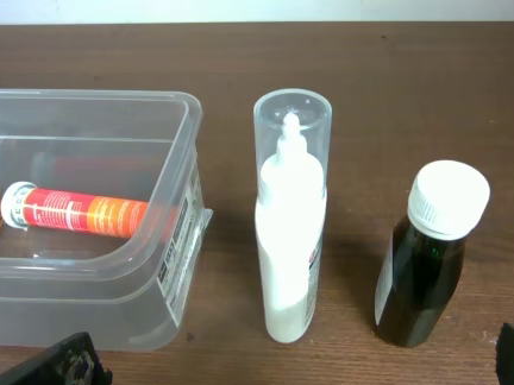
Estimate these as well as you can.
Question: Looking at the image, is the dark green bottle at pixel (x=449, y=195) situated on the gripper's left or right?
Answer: right

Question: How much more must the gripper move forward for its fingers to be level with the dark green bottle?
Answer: roughly 2.8 inches

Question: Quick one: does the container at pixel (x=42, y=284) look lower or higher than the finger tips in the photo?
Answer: higher

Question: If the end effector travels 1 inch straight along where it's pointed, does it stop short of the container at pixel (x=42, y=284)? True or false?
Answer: true

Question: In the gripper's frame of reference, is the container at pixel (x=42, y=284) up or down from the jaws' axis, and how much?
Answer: 1.0 inches down

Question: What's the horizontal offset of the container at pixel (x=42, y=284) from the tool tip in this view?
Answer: 4.1 inches left

